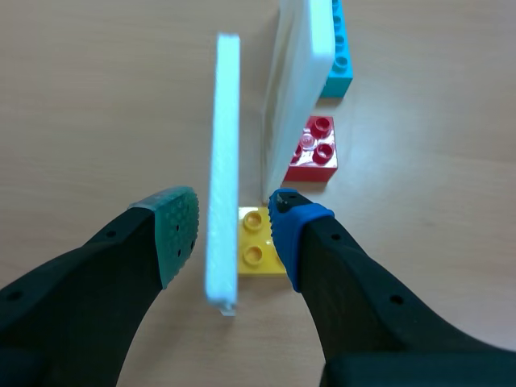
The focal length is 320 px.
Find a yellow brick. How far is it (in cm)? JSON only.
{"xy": [256, 246], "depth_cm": 16.1}
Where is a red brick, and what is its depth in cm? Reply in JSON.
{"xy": [314, 148], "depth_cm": 17.1}
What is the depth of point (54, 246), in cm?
16.8
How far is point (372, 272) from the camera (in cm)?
6.9
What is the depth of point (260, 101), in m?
0.20
